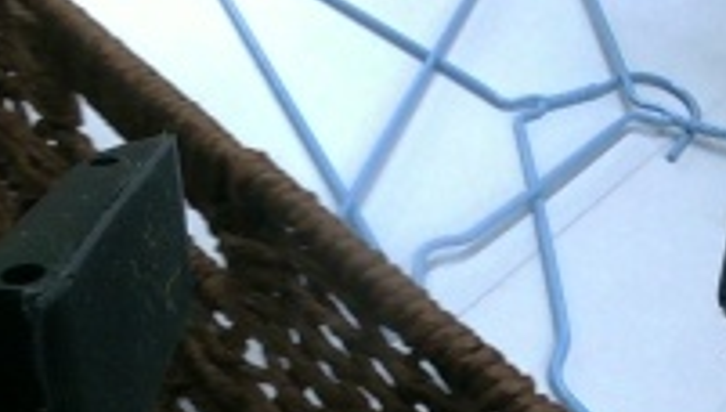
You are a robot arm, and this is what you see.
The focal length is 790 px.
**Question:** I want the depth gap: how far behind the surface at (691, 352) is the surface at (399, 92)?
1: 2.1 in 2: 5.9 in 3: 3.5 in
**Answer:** 3

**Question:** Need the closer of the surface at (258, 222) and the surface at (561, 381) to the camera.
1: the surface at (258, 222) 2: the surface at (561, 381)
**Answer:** 1

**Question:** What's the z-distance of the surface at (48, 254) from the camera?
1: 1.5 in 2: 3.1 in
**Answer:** 2

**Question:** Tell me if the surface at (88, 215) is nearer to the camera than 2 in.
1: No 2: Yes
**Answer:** 1

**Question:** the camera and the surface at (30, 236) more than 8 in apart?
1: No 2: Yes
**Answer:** 1

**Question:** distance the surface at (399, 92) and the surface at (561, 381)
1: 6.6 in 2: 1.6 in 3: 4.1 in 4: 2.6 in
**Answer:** 1

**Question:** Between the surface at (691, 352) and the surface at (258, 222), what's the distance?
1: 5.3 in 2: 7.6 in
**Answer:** 2

